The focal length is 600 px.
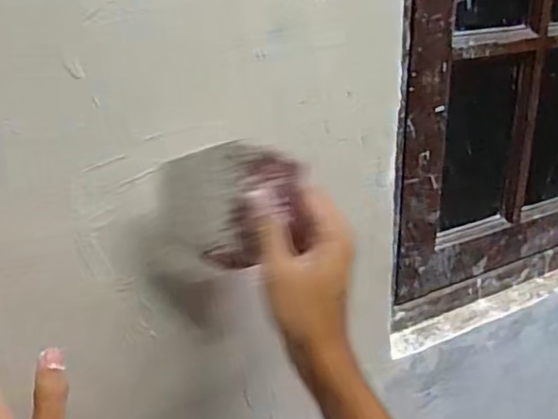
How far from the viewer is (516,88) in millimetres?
638

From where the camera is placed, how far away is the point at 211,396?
54.3cm

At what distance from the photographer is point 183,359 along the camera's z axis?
1.682 ft

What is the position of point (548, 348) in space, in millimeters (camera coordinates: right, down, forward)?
(358, 185, 779)

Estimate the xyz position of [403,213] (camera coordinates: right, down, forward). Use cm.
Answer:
(13.0, 0.4, 61.6)

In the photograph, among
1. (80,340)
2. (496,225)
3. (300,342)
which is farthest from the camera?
(496,225)

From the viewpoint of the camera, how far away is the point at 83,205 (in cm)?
42.4

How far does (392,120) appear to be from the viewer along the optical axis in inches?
20.61

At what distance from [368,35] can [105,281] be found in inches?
10.97

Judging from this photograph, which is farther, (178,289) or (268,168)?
(178,289)

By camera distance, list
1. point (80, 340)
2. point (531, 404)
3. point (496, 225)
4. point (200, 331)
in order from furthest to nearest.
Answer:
point (531, 404) → point (496, 225) → point (200, 331) → point (80, 340)

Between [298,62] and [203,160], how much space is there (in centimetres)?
11.3

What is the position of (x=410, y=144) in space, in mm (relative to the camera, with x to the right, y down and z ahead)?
(131, -65, 586)

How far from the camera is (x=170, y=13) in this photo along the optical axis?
0.396 meters

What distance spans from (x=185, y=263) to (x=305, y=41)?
197mm

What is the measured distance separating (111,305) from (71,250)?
56mm

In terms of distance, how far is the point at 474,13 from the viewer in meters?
0.573

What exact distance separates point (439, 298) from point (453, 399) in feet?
0.421

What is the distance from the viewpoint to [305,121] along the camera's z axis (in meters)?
0.480

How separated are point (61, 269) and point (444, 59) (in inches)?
15.28

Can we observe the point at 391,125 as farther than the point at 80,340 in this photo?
Yes

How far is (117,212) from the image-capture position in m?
0.433
